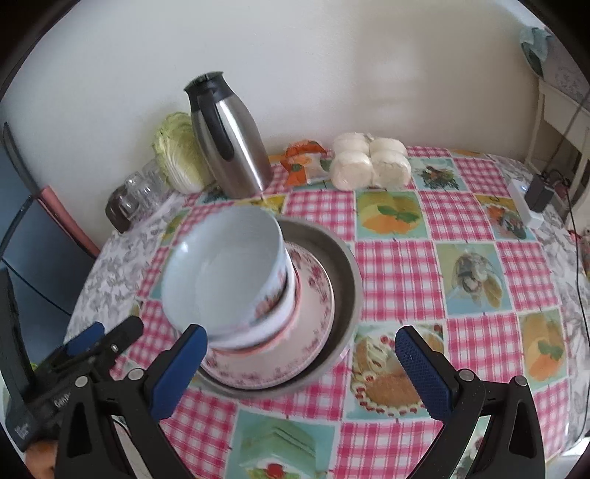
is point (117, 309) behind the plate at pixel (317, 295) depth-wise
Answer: Yes.
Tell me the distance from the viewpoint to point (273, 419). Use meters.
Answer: Roughly 0.213 m from the viewpoint.
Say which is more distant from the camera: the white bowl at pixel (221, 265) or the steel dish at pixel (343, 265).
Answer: That's the steel dish.
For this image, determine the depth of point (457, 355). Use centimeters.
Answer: The camera is 20.4 cm from point (457, 355).
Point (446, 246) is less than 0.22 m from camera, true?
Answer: No.
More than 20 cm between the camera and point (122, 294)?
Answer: Yes.
